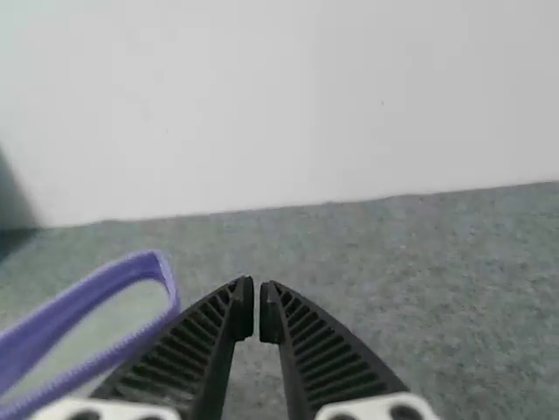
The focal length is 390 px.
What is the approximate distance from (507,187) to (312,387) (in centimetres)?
49.6

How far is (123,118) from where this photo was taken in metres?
0.488

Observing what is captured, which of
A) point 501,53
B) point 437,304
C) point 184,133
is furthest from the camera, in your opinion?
point 184,133

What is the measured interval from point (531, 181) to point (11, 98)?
65.0cm

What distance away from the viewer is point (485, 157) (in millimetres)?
487

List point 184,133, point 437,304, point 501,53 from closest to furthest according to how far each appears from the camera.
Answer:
point 437,304 → point 501,53 → point 184,133

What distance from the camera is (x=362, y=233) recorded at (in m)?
0.461

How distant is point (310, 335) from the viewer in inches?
3.89

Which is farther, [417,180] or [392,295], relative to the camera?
[417,180]

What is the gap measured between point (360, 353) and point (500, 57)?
0.440m

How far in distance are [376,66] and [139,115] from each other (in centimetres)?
28.7

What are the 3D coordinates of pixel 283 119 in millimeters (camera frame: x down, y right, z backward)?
(-110, -5, -476)

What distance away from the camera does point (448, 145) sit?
482 millimetres

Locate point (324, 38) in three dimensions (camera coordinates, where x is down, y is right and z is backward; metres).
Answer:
(-0.185, 0.040, -0.425)

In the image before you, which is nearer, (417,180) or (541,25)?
(541,25)

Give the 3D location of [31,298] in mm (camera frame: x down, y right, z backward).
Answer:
(101, -292, -451)

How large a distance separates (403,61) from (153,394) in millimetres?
434

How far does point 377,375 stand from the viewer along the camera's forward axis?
0.279 ft

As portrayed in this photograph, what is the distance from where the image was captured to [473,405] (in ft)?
0.921

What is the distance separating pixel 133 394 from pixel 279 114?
42.4cm

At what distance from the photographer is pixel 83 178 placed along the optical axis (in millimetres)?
534

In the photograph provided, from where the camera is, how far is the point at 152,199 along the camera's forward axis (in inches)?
21.51

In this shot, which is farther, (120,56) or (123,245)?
(123,245)
